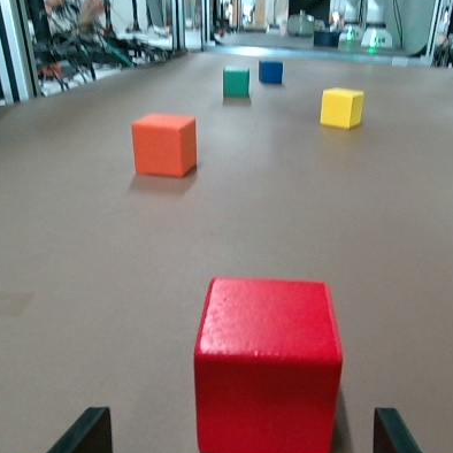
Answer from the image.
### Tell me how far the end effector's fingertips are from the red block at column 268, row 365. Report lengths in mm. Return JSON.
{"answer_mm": 34}

